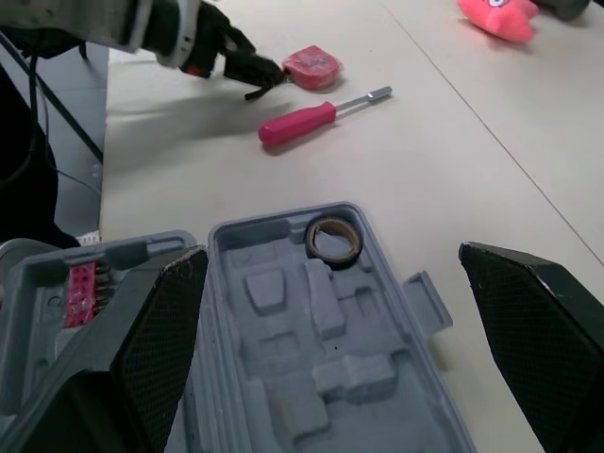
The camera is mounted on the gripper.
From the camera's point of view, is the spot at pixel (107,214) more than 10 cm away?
yes
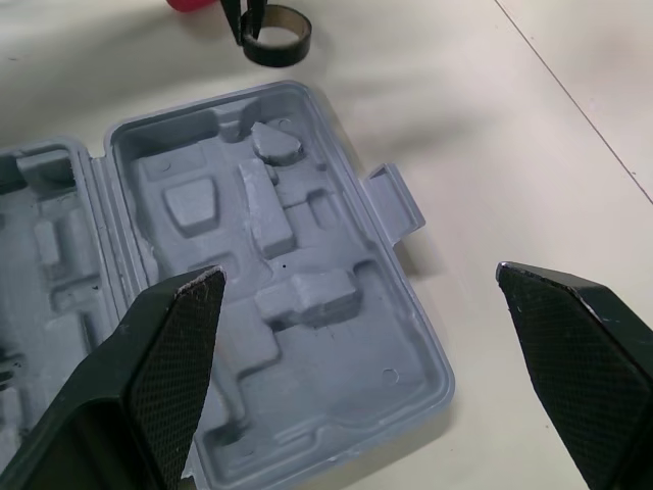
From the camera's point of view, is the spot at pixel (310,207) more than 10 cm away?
yes
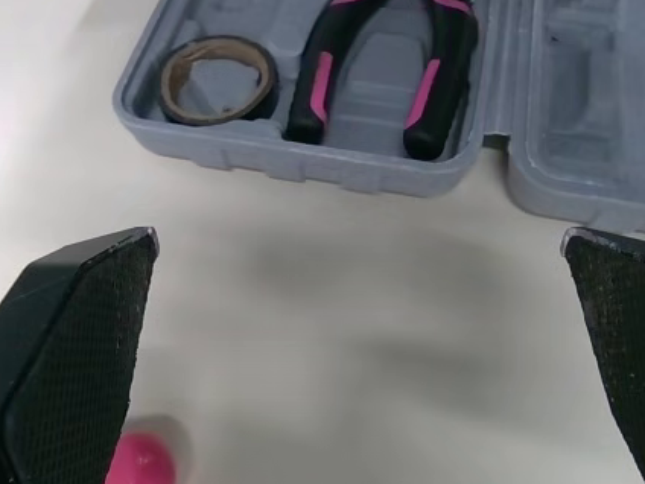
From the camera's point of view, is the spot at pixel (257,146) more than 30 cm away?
no
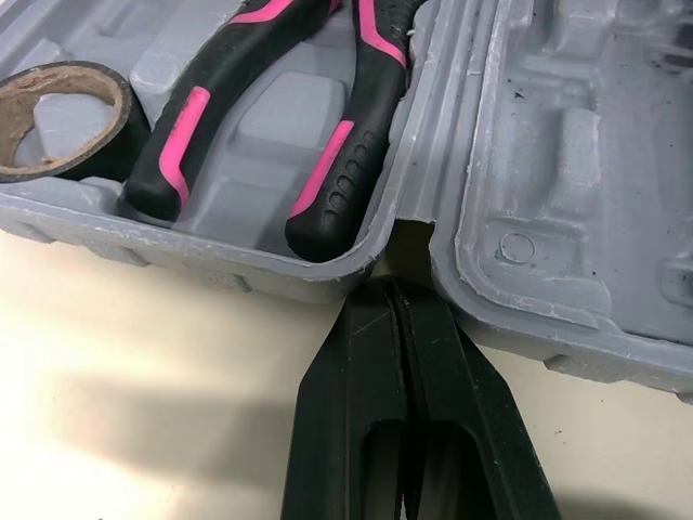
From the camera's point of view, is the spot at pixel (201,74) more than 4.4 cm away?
yes
